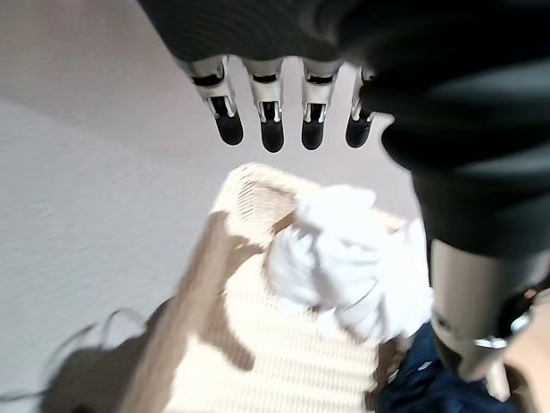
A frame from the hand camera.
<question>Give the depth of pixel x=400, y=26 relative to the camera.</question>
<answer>5.0 cm.</answer>
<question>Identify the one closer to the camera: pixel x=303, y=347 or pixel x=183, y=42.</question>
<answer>Pixel x=183, y=42.</answer>
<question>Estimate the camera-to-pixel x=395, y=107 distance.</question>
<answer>5.8 cm.</answer>
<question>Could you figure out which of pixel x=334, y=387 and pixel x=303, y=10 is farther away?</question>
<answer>Pixel x=334, y=387.</answer>
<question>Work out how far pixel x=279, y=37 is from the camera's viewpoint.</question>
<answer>7.3 cm.</answer>
